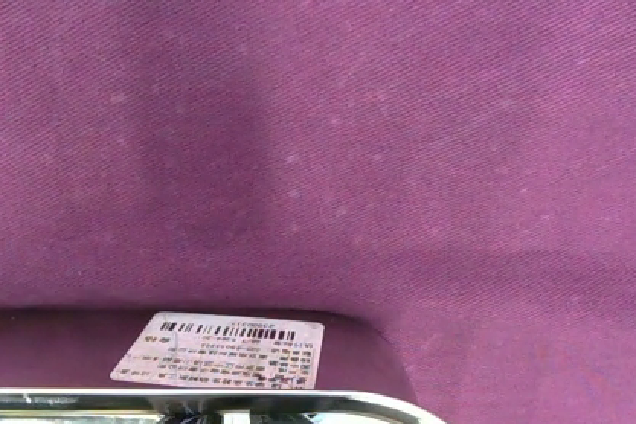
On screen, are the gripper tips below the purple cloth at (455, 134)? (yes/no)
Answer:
yes
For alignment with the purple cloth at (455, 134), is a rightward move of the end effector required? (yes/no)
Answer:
yes
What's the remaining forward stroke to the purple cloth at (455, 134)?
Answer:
approx. 2.3 cm
